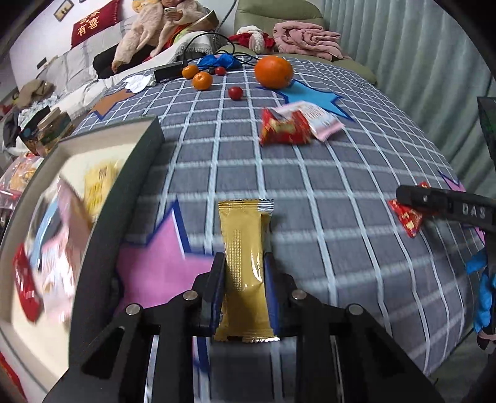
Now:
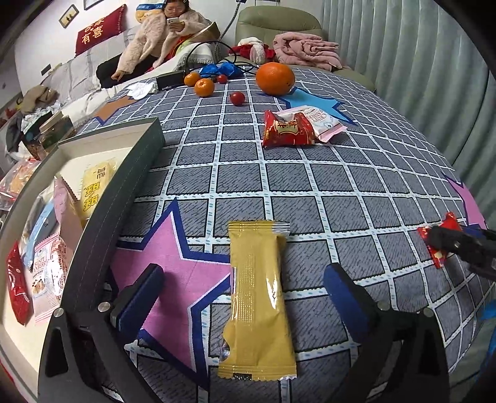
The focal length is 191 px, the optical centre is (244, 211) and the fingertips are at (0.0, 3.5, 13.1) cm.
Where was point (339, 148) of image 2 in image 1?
[335, 146]
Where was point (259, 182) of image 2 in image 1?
[255, 181]
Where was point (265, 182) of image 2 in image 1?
[260, 181]
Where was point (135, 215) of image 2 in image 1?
[138, 215]
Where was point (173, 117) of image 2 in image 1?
[171, 112]
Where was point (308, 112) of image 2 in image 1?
[306, 109]
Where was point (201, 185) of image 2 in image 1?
[201, 184]
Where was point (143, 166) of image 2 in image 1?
[144, 165]
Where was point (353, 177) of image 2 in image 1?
[346, 177]
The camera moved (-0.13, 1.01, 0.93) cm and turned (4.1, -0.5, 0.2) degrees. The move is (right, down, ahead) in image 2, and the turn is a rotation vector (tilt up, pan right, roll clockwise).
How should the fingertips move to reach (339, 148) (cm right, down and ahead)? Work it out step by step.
Same point in image 1: (335, 146)
Lens distortion: large, but it has little effect on this depth
Corrected for the turn = (335, 146) rotated by (-4.1, 0.5, -0.2) degrees = (335, 160)
Parallax in y = 160 - 148 = 12 px
Pixels from centre = 160 - 211 = -51 px
Depth = (focal length * move down - pixels from centre * move ahead) / parallax = (191 * 1.01 - (-51) * 0.93) / 12 = (192.91 - (-47.43)) / 12 = 240.34 / 12 = 20.0 cm
Right of the camera: about 11.5 cm
Down from the camera: about -7.5 cm
From the fingertips = (right, down, depth) - fingertips = (11.5, -7.5, 20.0) - (0.0, 3.5, 13.1) = (11.5, -11.0, 6.9) cm
Between the fingers? no
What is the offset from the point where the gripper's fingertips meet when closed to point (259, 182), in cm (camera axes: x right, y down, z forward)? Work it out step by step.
Same point in image 1: (255, 181)
Lens distortion: small
Corrected for the turn = (255, 181) rotated by (-4.1, 0.5, -0.2) degrees = (256, 195)
Parallax in y = 195 - 182 = 13 px
Pixels from centre = 195 - 211 = -16 px
Depth = (focal length * move down - pixels from centre * move ahead) / parallax = (191 * 1.01 - (-16) * 0.93) / 13 = (192.91 - (-14.88)) / 13 = 207.79 / 13 = 16.0 cm
Right of the camera = (x - centre x) * depth / focal length = (259 - 244) * 16.0 / 191 = 1.3 cm
Down from the camera = (y - centre y) * depth / focal length = (182 - 211) * 16.0 / 191 = -2.4 cm
From the fingertips = (right, down, depth) - fingertips = (1.3, -2.4, 16.0) - (0.0, 3.5, 13.1) = (1.3, -5.9, 2.9) cm
Between the fingers? no
